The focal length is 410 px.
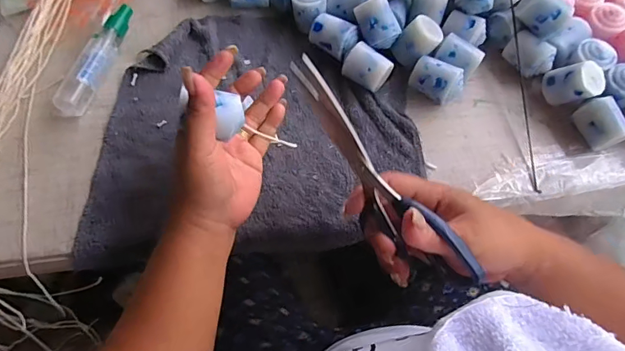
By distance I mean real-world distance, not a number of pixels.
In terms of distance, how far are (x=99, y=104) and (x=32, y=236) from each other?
5.65 inches

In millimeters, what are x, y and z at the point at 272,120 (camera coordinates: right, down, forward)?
(-35, -48, 365)

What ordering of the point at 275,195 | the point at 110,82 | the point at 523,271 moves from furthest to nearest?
1. the point at 110,82
2. the point at 275,195
3. the point at 523,271

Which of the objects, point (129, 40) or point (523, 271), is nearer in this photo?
point (523, 271)

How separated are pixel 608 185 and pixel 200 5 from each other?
18.49 inches

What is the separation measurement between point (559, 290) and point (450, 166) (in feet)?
0.507

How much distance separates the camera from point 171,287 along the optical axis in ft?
0.980

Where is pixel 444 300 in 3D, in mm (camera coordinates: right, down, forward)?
(158, 151, 498)

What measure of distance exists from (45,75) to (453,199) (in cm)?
42.4

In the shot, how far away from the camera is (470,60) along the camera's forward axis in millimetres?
417

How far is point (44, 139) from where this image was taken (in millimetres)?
409

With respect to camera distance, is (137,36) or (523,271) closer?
(523,271)

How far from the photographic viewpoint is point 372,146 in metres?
0.409

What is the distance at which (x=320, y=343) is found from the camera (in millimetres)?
456

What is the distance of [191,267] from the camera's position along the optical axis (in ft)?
0.990

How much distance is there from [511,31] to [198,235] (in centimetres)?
37.3

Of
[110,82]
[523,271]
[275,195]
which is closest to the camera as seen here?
[523,271]

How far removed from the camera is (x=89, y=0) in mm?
461

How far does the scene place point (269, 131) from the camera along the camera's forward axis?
1.200ft

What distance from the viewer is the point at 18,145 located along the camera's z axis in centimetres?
40.4

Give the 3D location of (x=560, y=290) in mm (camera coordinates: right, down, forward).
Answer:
(170, 78, 283)

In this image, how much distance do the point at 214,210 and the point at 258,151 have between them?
7.7 centimetres

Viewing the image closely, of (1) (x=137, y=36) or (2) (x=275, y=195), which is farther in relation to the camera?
(1) (x=137, y=36)
